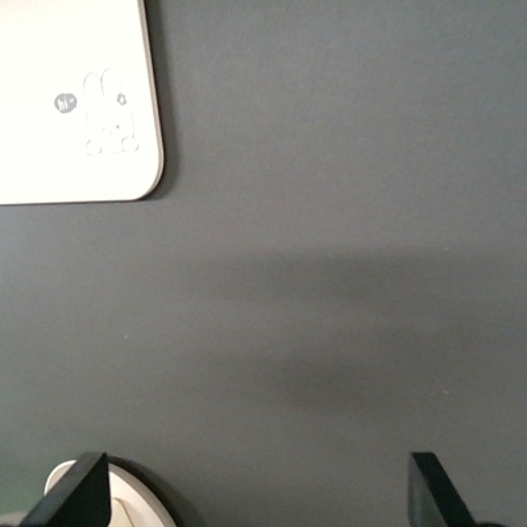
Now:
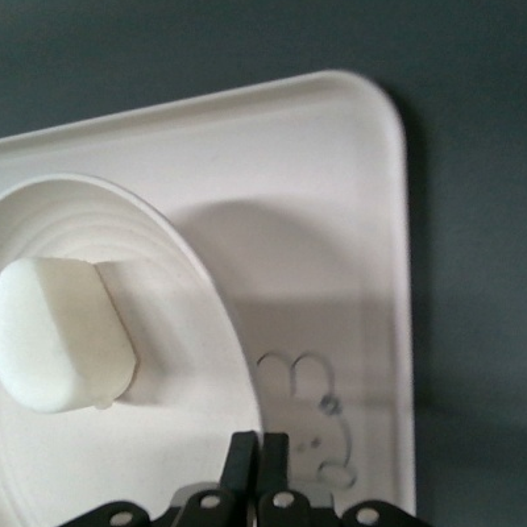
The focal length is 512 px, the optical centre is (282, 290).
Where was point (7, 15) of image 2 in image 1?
out of view
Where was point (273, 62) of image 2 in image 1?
out of view
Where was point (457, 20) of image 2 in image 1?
out of view
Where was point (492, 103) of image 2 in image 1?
out of view
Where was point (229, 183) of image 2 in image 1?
out of view
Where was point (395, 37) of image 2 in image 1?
out of view
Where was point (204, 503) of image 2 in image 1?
on the gripper
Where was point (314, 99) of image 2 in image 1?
out of view
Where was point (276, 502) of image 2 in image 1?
on the gripper
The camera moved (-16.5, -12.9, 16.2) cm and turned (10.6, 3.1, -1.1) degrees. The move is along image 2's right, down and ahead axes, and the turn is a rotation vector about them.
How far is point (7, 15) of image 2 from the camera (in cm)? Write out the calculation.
Same point in image 1: out of view, so can't triangulate
Depth ≈ 30.6 cm
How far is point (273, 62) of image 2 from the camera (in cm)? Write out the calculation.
Same point in image 1: out of view, so can't triangulate
Depth ≈ 23.5 cm
